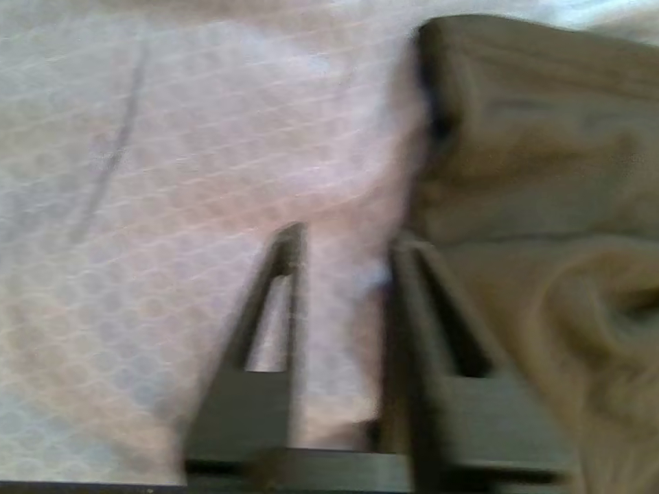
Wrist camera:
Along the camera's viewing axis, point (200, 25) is 14.2 centimetres out.
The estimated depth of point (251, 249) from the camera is 16.0 centimetres.
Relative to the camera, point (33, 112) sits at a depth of 12.6 centimetres.
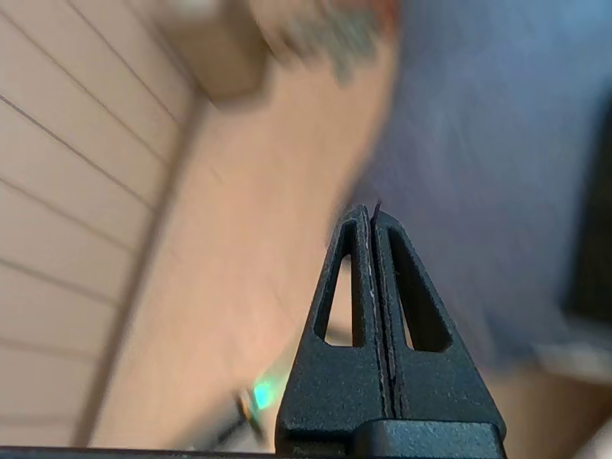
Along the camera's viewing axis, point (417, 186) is 31.7 centimetres out.
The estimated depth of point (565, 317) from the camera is 29.7 centimetres.
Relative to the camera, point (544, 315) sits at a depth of 30.5 centimetres.
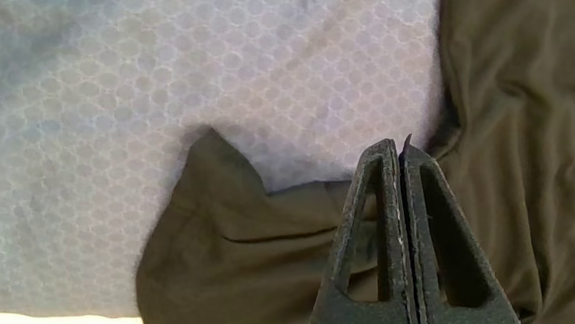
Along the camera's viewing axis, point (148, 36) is 19.4 centimetres out.
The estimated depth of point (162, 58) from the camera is 19.8 centimetres.
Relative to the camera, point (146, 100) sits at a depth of 20.3 centimetres.
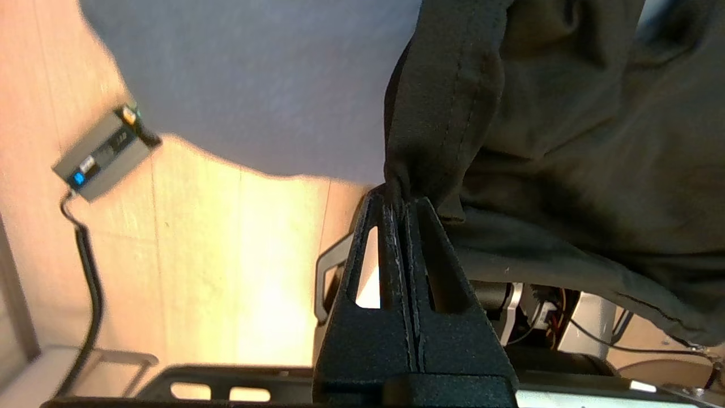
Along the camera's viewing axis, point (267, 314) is 93.5 centimetres out.
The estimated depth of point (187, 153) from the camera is 76.5 centimetres.
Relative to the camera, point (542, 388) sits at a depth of 32.8 centimetres.
